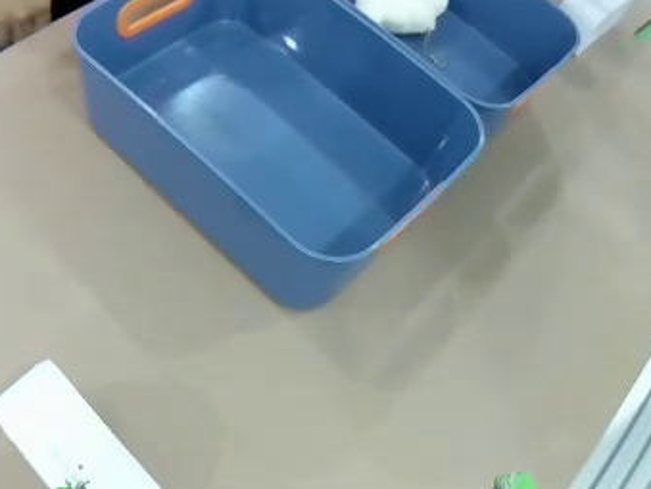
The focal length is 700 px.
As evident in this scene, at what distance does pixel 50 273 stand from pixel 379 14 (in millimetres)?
379

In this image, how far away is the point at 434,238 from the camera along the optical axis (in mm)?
573

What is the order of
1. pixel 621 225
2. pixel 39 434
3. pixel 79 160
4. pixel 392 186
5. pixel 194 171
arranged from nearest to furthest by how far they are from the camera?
1. pixel 39 434
2. pixel 194 171
3. pixel 79 160
4. pixel 392 186
5. pixel 621 225

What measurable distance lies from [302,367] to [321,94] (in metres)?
0.251

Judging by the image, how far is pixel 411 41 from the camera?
0.675 m

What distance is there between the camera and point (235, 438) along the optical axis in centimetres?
45.1

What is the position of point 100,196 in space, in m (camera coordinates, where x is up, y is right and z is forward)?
(0.039, -0.171, 0.513)

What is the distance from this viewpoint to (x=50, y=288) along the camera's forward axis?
46.8 cm

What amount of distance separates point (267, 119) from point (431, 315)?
0.211 m

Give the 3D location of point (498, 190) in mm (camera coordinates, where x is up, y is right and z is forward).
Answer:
(50, 157, 620)

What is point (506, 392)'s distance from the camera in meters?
0.520

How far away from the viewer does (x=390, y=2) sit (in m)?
0.632

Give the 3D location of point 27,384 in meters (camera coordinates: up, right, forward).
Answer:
(-0.078, -0.169, 0.366)

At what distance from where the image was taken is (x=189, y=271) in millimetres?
502

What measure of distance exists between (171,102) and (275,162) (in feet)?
0.334

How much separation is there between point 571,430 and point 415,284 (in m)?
0.172

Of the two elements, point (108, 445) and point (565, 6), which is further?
point (565, 6)

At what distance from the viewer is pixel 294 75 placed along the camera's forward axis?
611mm

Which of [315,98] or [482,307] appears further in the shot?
[315,98]

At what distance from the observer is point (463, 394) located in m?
0.511

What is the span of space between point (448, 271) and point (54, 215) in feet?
1.025

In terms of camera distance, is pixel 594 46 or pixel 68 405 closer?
pixel 68 405

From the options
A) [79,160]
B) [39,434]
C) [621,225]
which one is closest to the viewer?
[39,434]
